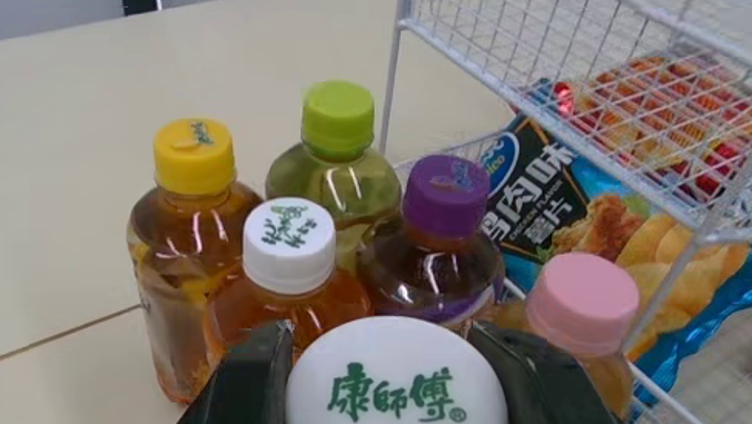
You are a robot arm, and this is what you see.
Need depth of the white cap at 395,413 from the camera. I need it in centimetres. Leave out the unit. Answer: 7.9
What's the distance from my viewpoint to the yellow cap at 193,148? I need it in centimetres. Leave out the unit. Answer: 21.9
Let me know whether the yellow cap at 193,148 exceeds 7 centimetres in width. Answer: no
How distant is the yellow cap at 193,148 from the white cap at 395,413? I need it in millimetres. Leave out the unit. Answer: 165
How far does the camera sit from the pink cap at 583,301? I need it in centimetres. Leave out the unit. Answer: 16.9
